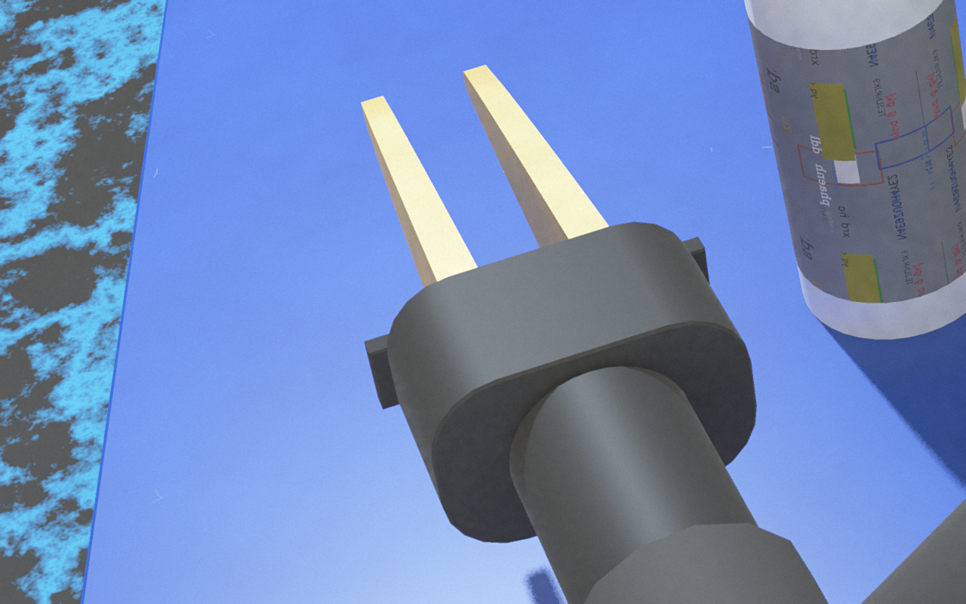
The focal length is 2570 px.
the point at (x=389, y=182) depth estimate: 71 cm
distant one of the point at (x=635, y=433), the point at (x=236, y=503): the point at (x=236, y=503)
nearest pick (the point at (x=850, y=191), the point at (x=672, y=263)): the point at (x=672, y=263)
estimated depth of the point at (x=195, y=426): 84 cm
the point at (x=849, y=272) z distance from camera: 78 cm
